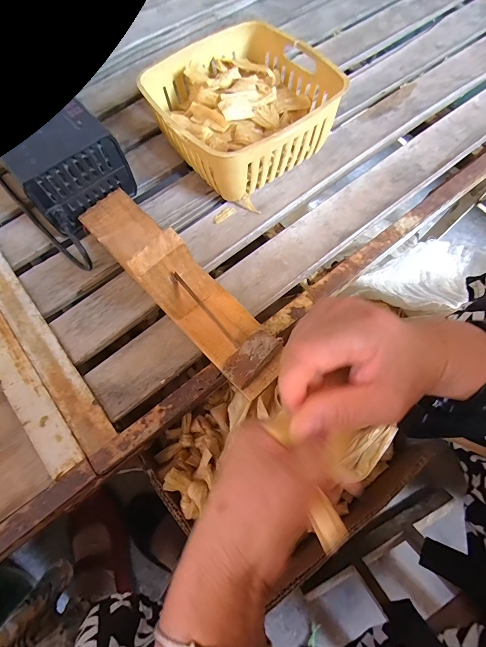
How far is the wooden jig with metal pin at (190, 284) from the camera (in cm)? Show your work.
Opposite edges: (100, 200), (273, 379)
Real size ≈ 23.0 cm
Size in pixels = √((273 - 100)² + (379 - 200)²) = 249 px
Focal length ≈ 330 px
Depth = focal length × real size / size in pixels = 330 × 23.0 / 249 = 30.5 cm
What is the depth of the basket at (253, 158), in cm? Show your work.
Opposite edges: (172, 147), (322, 54)
Real size ≈ 20.8 cm
Size in pixels = √((322 - 172)² + (147 - 54)²) = 176 px
Depth = focal length × real size / size in pixels = 330 × 20.8 / 176 = 39.0 cm
